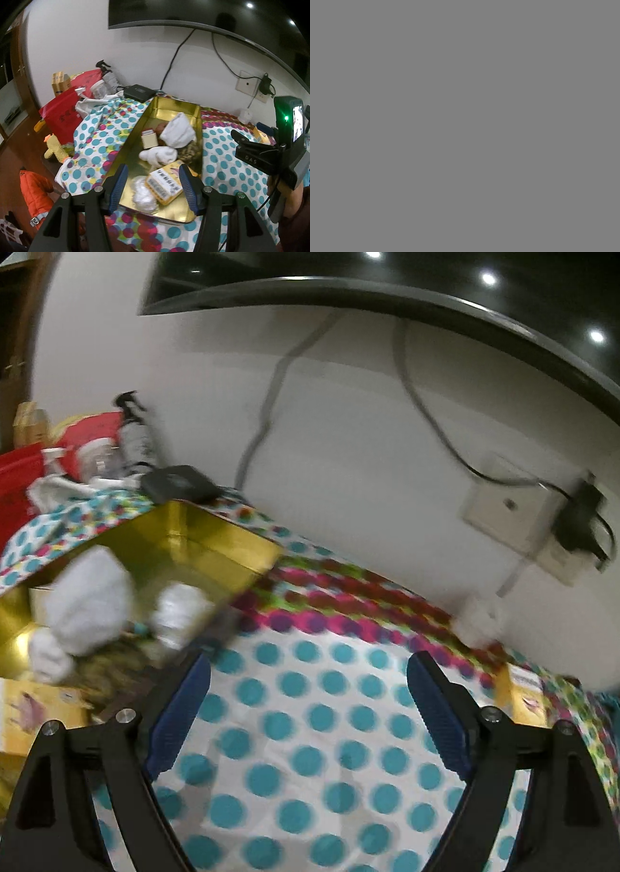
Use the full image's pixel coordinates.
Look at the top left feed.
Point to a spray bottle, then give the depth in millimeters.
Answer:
(108, 75), 464 millimeters

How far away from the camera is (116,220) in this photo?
0.539ft

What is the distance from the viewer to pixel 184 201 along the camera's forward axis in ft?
0.640

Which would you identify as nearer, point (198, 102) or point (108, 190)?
point (108, 190)

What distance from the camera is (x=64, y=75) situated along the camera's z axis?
333 mm

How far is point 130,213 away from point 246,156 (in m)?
0.211

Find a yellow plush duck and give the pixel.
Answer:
(54, 149)

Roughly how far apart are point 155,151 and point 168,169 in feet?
0.164

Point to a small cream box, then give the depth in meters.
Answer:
(149, 139), 0.240 meters

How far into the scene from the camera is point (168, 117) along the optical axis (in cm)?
38.7

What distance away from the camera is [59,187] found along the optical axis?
0.664 metres

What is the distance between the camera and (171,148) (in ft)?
0.742

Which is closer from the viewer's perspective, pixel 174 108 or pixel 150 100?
pixel 174 108

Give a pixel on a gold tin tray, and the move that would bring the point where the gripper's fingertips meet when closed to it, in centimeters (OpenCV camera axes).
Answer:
(155, 108), offset (0.8, -12.1, 27.6)

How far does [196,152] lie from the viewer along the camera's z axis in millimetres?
231

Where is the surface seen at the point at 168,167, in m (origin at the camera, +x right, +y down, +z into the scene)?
(0.028, 0.059, 0.199)

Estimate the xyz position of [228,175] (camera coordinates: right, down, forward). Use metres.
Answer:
(0.187, 0.103, 0.236)

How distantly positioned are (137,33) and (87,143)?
0.458 meters

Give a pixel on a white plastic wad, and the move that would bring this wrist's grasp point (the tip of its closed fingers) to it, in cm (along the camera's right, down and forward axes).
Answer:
(143, 196), offset (-1.5, 6.4, 4.0)

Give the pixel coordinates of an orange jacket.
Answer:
(36, 190)

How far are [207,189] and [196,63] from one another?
448mm

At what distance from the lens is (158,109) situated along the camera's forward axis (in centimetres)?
40.8

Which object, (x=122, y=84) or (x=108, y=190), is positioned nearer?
(x=108, y=190)
